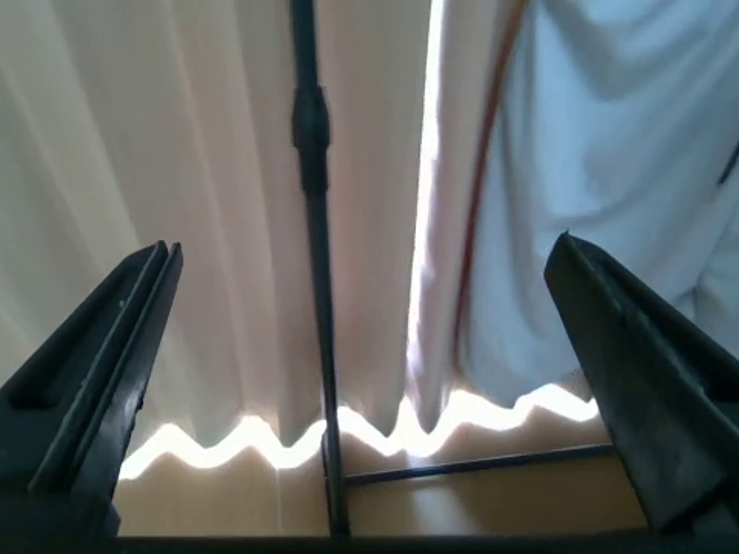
real distance point column 413, row 425 to point column 177, row 82 = 80.5 centimetres
real distance point column 208, row 437 to point column 705, row 468 = 103.7 centimetres
real distance point column 10, row 510 to point column 587, row 150 = 59.0 centimetres
point column 587, row 150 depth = 55.8 centimetres
